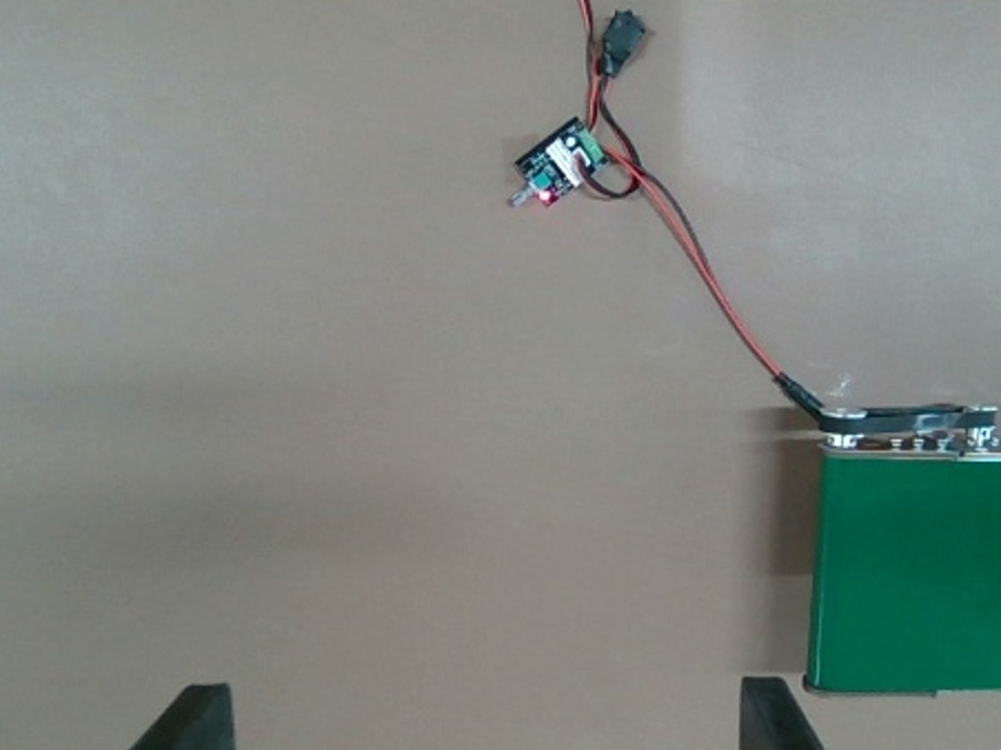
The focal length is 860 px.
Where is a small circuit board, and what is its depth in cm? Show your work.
Location: (567, 156)
Endpoints: (510, 200), (594, 138)
Size in pixels = √((594 - 510)² + (200 - 138)²) = 104 px
Actual size ≈ 6.6 cm
Depth = focal length × actual size / size in pixels = 860 × 6.6 / 104 = 54.6 cm
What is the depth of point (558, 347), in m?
0.568
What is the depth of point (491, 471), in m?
0.578
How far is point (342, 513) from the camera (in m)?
0.579
